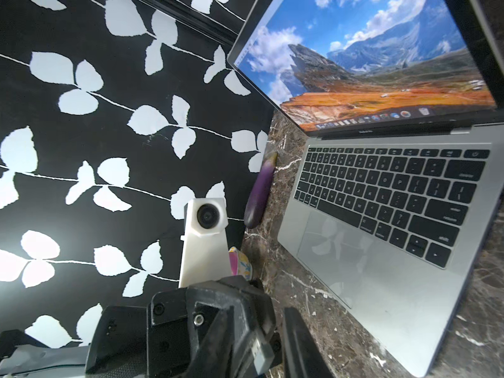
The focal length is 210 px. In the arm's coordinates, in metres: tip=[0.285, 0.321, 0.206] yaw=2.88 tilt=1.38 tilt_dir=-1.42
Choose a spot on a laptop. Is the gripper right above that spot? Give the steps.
Laptop: pixel (387, 77)
Going straight down, the gripper lands at: (485, 340)
Gap right in the picture ≈ 0.063 m, after correcting for the viewing angle (in raw pixels, the point is left of the landing spot)
Gap up in the picture ≈ 0.186 m
Picture right, in the arm's axes = (cos(yaw), sin(yaw)) = (cos(2.88), sin(2.88)) = (-0.966, 0.259)
Picture up, in the arm's axes = (-sin(yaw), cos(yaw)) = (-0.259, -0.966)
Move = gap right × picture right + gap up × picture up = 0.063 × (-0.966, 0.259) + 0.186 × (-0.259, -0.966) = (-0.109, -0.163) m
Target = tip + move = (0.285, 0.321) + (-0.109, -0.163) = (0.176, 0.158) m
Length of the move = √((-0.109)² + (-0.163)²) = 0.196 m
Lined up (within 0.02 m)? 0.196 ≥ 0.02, so no
